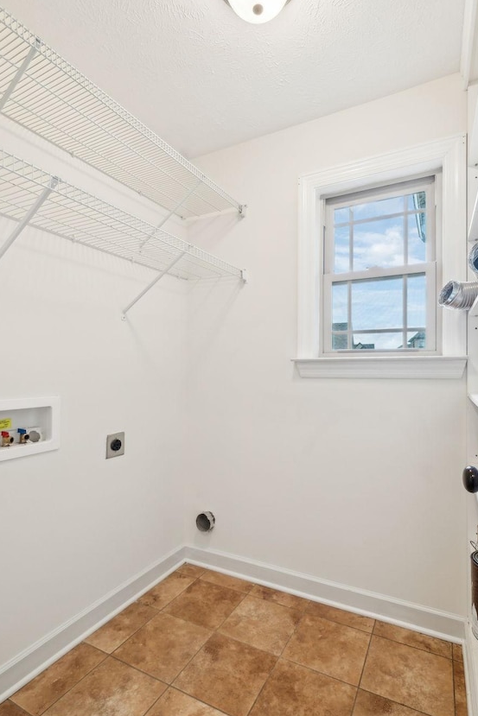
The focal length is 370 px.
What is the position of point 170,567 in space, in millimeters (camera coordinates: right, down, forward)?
(-397, 1229, 2179)

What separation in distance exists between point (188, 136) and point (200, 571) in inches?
97.9

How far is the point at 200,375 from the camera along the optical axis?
230 cm

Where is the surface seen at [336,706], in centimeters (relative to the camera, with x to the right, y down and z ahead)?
(34, 122, 128)

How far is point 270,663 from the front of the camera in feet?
4.83

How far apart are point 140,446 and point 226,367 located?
646 millimetres

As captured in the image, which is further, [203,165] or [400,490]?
[203,165]

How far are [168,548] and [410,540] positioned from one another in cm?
134

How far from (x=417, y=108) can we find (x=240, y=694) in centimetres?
254

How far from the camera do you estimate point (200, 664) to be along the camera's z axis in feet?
4.83

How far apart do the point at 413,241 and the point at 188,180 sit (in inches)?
49.1

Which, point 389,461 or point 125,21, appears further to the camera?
point 389,461

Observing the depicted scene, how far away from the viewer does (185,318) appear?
2356 millimetres

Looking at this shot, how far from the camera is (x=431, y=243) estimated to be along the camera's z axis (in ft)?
5.84

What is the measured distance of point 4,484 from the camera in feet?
4.61

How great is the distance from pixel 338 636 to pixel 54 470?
4.68 ft

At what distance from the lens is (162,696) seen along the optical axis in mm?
1328

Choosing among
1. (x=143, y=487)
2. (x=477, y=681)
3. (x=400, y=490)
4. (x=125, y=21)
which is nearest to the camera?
(x=477, y=681)

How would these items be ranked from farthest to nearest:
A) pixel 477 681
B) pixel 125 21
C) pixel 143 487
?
pixel 143 487 > pixel 125 21 > pixel 477 681

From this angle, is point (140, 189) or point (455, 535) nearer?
point (455, 535)

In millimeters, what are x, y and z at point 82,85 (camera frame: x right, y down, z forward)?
(-460, -805, 1135)

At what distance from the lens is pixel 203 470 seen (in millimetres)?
2272

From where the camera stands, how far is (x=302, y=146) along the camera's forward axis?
2.00 meters
